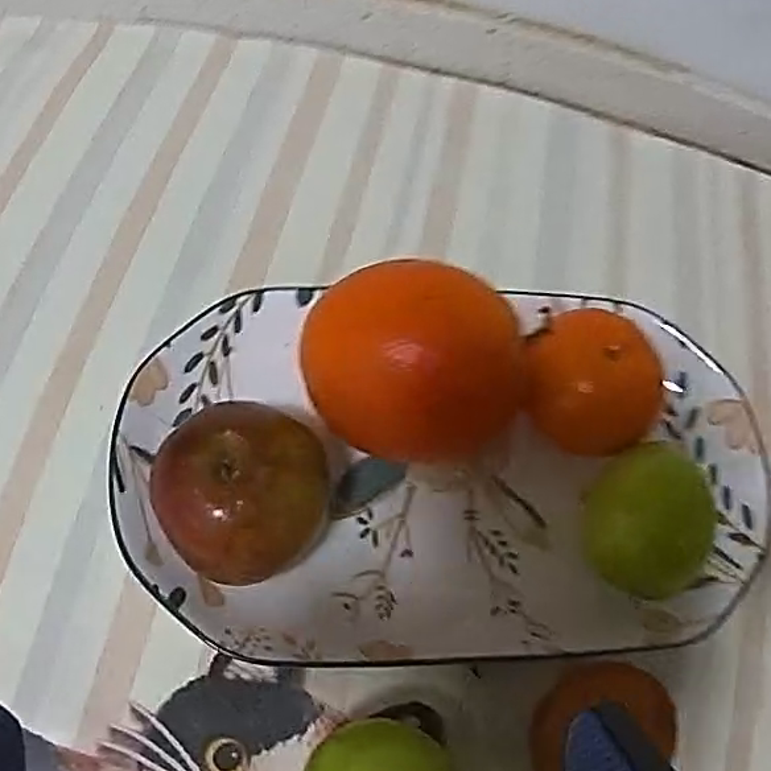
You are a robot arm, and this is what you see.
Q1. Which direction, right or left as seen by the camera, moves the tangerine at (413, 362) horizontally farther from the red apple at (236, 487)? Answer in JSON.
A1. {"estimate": "right"}

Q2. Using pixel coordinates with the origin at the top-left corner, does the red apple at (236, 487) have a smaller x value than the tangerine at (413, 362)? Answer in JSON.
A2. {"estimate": "yes"}

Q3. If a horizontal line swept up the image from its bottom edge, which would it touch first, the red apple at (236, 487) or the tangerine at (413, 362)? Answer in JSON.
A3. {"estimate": "the red apple"}

